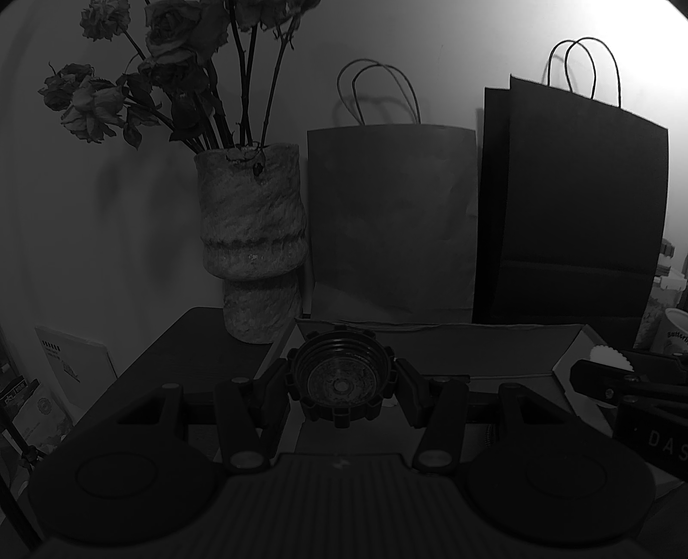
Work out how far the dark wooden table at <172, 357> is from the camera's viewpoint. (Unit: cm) around 36.1 cm
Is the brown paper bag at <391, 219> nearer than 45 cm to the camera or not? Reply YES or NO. YES
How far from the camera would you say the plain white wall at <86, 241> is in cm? around 51.4 cm
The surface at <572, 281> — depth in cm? around 30.1 cm
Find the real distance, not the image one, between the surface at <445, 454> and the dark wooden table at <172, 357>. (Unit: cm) around 38.7 cm
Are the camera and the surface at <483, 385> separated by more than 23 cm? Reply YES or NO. YES
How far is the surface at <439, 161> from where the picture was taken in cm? around 32.9 cm
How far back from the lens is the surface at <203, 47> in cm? around 19.6 cm
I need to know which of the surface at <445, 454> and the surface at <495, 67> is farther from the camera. the surface at <495, 67>
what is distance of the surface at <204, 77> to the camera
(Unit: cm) around 22.1 cm
